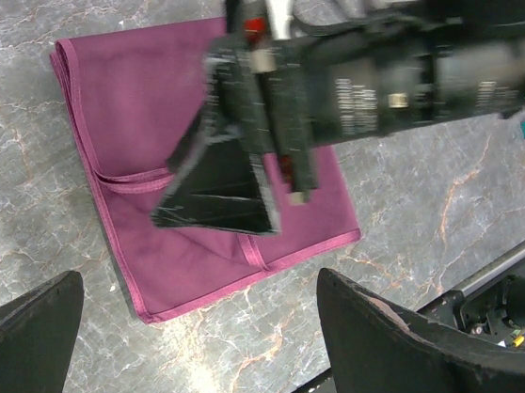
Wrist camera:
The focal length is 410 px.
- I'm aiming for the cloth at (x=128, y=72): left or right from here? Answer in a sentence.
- In this image, the cloth sits on the gripper's left.
